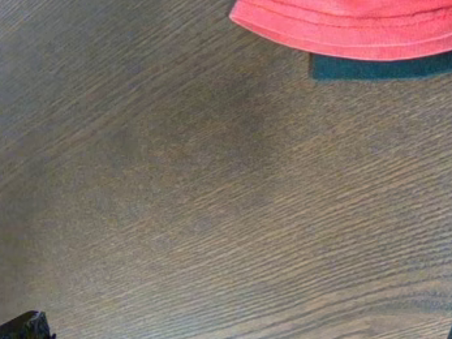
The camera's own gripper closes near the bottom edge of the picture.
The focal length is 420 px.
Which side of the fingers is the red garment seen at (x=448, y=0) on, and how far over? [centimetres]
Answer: right by 9.2cm
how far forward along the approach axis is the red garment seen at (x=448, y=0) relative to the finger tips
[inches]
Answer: around 5.5in
